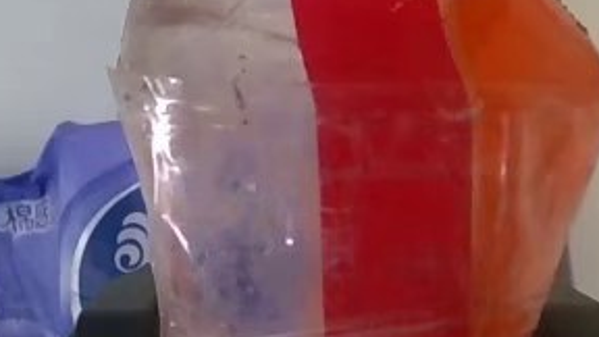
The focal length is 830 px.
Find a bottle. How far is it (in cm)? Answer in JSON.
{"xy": [367, 109], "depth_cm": 6.1}
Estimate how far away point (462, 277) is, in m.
0.065
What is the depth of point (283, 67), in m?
0.063
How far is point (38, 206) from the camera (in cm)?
55.8
